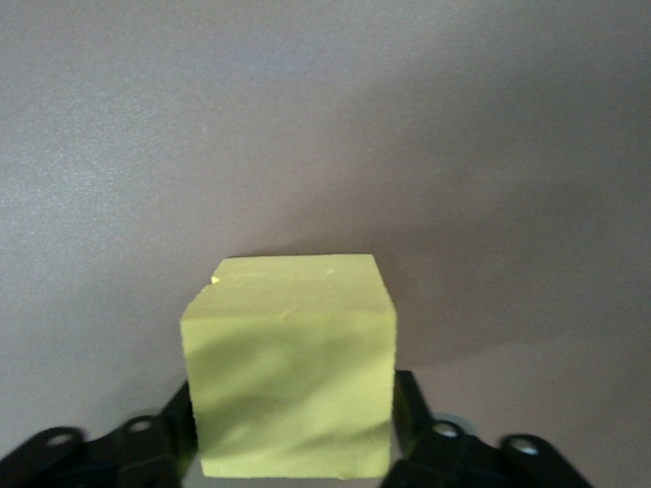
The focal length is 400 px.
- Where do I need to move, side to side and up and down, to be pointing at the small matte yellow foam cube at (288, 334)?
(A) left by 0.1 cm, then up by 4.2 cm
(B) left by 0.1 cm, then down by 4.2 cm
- A
